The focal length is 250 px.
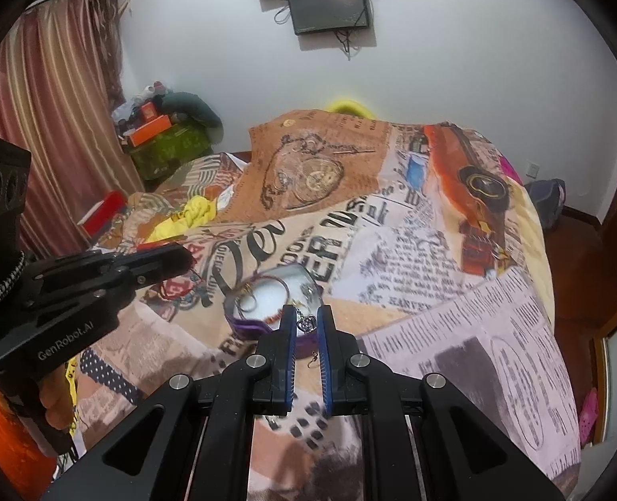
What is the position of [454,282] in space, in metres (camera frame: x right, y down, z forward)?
(0.169, 0.037, 0.249)

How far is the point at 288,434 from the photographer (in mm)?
152

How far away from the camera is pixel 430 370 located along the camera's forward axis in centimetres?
18.1

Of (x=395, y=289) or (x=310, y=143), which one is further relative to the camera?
(x=310, y=143)

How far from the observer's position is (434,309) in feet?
0.760

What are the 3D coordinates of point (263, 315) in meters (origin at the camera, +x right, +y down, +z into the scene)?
(-0.044, 0.063, 0.230)

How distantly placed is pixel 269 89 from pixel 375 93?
0.626 m

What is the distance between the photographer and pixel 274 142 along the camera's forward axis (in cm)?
60.6

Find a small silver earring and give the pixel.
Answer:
(307, 324)

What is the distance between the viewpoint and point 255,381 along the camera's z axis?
70 mm

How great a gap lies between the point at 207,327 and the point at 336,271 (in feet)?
0.558

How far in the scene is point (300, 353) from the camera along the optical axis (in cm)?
21.1

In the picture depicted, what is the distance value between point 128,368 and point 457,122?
1.570 metres

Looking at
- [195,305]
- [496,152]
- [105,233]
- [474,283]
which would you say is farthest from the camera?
[105,233]

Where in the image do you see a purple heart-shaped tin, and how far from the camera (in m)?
[246,326], 0.219 m

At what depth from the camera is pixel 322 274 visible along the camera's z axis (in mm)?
299

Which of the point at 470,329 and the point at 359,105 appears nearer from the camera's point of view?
the point at 470,329

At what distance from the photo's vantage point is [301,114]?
0.670m

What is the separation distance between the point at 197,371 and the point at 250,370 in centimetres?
17.9
